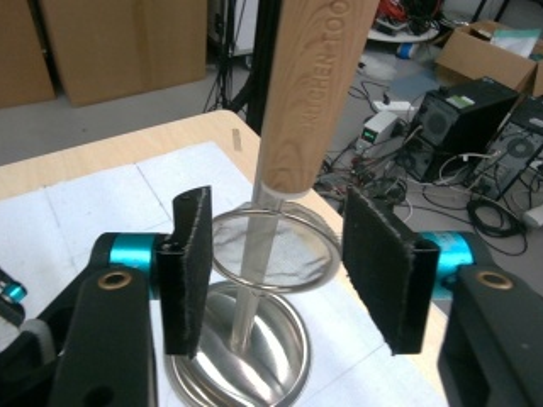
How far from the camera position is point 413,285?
74 mm

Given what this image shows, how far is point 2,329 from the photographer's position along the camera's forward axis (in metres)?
0.341

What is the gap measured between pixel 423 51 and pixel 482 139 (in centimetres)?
146.2

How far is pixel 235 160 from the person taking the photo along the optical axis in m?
0.600

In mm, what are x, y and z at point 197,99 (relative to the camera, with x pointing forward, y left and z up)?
(1976, 403, 567)

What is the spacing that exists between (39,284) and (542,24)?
3184 mm

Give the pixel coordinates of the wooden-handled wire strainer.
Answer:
(306, 111)

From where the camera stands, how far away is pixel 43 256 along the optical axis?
40.6 cm

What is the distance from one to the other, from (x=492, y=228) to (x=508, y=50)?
1300 mm

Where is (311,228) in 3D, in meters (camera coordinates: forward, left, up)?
(0.176, -0.018, -0.012)

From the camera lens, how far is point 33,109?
67.14 inches

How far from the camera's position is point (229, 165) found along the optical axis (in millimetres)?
565

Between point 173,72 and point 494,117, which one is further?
point 173,72

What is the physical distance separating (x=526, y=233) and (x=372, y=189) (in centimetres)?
61.3

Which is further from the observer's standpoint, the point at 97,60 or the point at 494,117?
the point at 97,60

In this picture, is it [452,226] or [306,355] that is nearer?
[306,355]

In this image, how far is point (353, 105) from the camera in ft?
6.867

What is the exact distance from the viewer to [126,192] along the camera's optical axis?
496 mm
